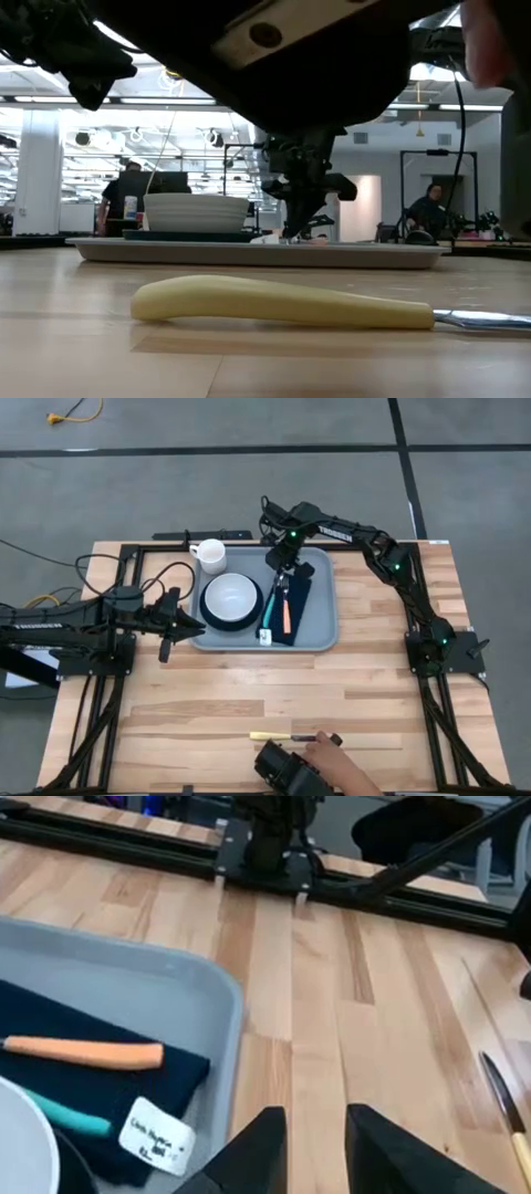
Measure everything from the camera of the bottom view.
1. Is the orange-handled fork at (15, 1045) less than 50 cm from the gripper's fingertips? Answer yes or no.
yes
